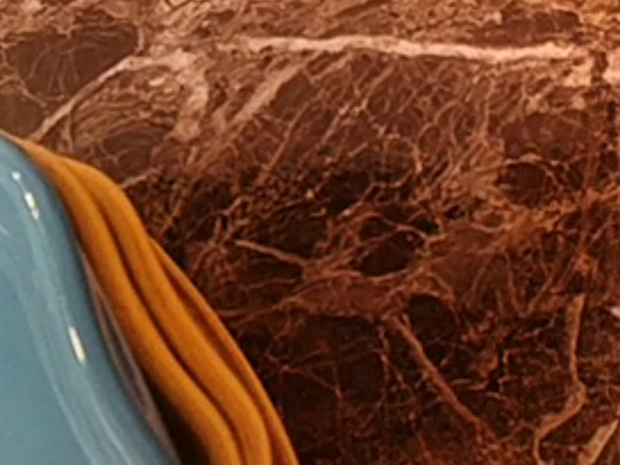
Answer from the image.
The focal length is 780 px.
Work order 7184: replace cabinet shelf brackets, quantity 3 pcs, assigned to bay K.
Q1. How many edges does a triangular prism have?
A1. Nine edges

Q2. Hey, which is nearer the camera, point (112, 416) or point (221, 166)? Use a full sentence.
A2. Between point (221, 166) and point (112, 416), the nearer to the camera turns out to be point (112, 416).

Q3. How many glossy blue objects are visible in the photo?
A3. One

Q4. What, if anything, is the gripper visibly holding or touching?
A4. No gripper is discernible in the photo, so nothing can be seen being held or touched by one.

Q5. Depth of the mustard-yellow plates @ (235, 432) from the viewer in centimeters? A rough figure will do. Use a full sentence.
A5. The image puts the mustard-yellow plates @ (235, 432) at a depth of 10 cm.

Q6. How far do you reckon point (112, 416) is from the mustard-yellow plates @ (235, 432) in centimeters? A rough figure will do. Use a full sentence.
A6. The real-world distance between point (112, 416) and the mustard-yellow plates @ (235, 432) is approximately 2 cm.

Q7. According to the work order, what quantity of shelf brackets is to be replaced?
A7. 3 pcs

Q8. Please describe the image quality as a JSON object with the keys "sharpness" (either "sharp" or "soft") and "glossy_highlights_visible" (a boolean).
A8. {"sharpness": "soft", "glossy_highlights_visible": true}

